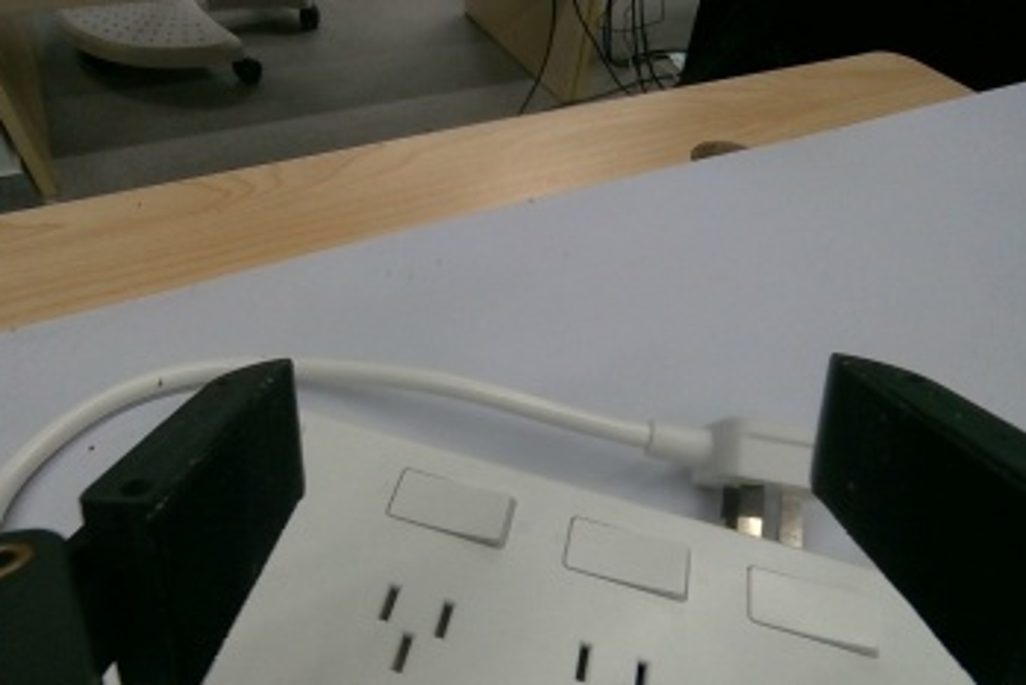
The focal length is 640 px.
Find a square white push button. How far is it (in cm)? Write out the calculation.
Pixel: (439, 504)
Endpoints: (397, 491), (507, 522)
Span in the image = sqrt((507 - 397)**2 + (522 - 491)**2) = 114 px
True span ~ 2.8 cm
Distance = focal length * true span / span in the image = 640 * 2.8 / 114 = 15.7 cm
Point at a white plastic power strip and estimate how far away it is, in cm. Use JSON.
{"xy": [471, 583], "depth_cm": 14.6}
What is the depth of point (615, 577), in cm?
14.9
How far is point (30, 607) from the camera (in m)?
0.052
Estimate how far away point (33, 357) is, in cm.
20.7
